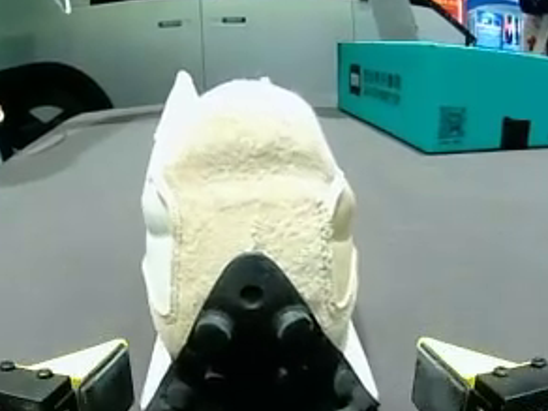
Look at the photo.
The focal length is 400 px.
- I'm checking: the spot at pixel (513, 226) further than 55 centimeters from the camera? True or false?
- false
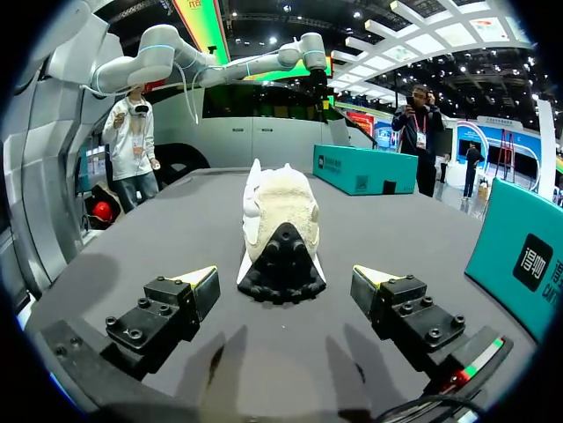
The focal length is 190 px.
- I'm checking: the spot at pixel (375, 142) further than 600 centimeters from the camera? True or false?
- false
